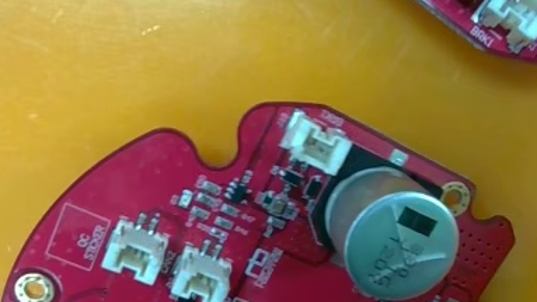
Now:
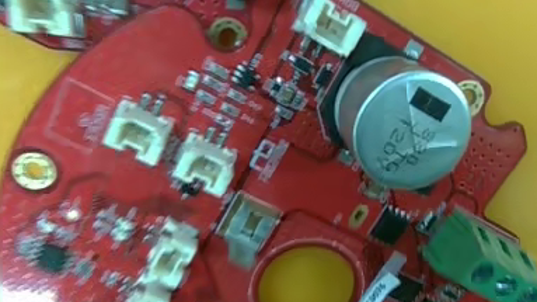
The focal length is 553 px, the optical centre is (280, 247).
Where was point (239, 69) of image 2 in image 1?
moved
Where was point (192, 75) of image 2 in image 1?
moved
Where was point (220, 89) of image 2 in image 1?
moved
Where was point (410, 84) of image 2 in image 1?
moved
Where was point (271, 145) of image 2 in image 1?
moved
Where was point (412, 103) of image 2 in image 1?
moved
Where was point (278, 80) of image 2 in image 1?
moved
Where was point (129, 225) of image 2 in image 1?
moved
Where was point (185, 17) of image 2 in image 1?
moved
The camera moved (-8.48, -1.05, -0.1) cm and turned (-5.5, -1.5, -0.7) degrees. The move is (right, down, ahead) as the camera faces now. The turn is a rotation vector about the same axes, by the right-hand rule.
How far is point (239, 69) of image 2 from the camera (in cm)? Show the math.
In image 1: it moved, so can't triangulate
Depth ≈ 8.3 cm
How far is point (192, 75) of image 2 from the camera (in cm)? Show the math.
In image 1: it moved, so can't triangulate
Depth ≈ 8.2 cm
